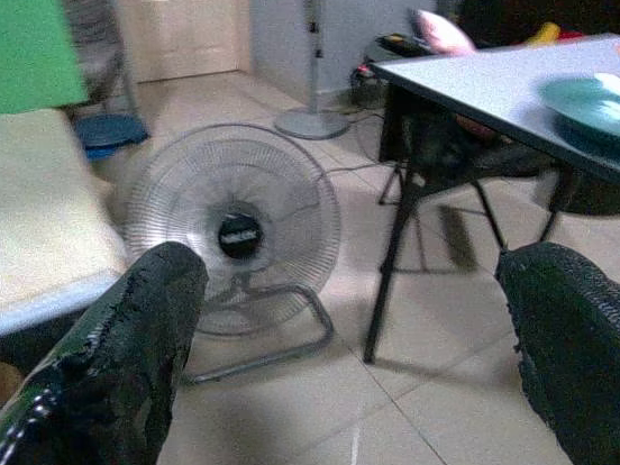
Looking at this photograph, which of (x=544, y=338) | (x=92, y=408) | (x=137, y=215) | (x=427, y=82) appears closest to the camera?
(x=92, y=408)

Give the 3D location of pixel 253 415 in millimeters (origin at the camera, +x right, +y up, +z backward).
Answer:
(-115, -372, -943)

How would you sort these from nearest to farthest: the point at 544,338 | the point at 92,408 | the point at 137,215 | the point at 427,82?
the point at 92,408, the point at 544,338, the point at 427,82, the point at 137,215

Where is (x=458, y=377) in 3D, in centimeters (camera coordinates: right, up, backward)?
(32.9, -32.1, -100.6)

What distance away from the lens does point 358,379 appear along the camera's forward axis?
100.8 cm

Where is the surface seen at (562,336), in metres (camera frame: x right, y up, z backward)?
(0.042, -0.017, -0.076)

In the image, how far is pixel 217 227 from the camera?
0.880m

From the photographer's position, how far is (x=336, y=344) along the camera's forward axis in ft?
3.553

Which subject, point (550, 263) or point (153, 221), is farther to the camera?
point (153, 221)

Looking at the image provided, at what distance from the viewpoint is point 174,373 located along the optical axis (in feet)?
0.268

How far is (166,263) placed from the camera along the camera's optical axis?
0.084 m

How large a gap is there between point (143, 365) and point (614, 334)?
0.226 ft

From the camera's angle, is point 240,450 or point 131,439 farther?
point 240,450

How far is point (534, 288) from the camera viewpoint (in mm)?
84

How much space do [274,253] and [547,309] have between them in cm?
84.6

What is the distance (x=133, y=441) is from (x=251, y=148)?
85.8cm

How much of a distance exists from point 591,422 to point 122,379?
7.0 centimetres

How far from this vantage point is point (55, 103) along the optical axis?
0.514 metres

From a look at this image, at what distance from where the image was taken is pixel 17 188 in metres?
0.394

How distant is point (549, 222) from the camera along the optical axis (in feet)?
3.563

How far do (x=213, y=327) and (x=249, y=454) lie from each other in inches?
9.96

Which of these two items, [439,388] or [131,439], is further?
[439,388]

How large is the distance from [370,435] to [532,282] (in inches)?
36.18
